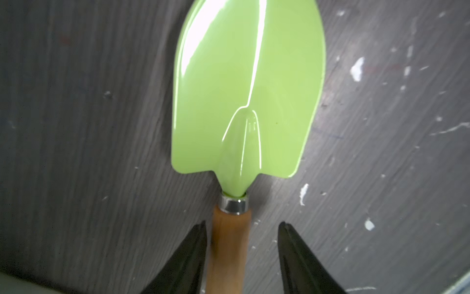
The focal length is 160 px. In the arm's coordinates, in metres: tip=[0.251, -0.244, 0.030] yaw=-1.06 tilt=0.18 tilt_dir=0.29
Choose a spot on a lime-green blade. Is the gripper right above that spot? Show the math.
Lime-green blade: at (250, 57)
Where the gripper would land: (239, 234)
Offset right in the picture: about 0.005 m
Offset up in the picture: about 0.089 m
Picture right, in the arm's axes = (cos(yaw), sin(yaw)) = (cos(-1.06), sin(-1.06)) = (0.489, -0.872)
Picture up, in the arm's axes = (-sin(yaw), cos(yaw)) = (0.872, 0.489)
Move = offset right * picture right + offset up * picture up = 0.005 * (0.489, -0.872) + 0.089 * (0.872, 0.489) = (0.080, 0.039) m
New position = tip + move = (0.251, -0.244) + (0.080, 0.039) = (0.331, -0.205) m
Length of the move = sqrt(0.080^2 + 0.039^2) = 0.089 m
Lined up (within 0.02 m)? 0.089 >= 0.02, so no
